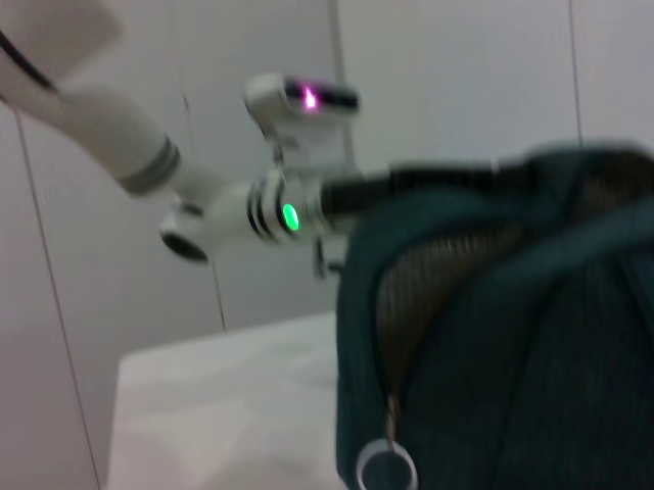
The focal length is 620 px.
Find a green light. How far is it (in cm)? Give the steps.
Position in the image: (289, 211)
Edge pixels: (286, 204), (295, 230)
Apparent size = √((295 − 286)² + (230 − 204)²) = 28 px
Physical size ≈ 2.1 cm
Depth = focal length × physical size / apparent size = 620 × 2.1 / 28 = 46.5 cm
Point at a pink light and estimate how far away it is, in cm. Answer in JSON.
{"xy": [310, 97], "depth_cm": 47.8}
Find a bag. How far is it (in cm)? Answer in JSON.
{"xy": [496, 310], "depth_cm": 27.8}
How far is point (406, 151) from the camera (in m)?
1.263
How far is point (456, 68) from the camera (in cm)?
101.0
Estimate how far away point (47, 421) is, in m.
1.545
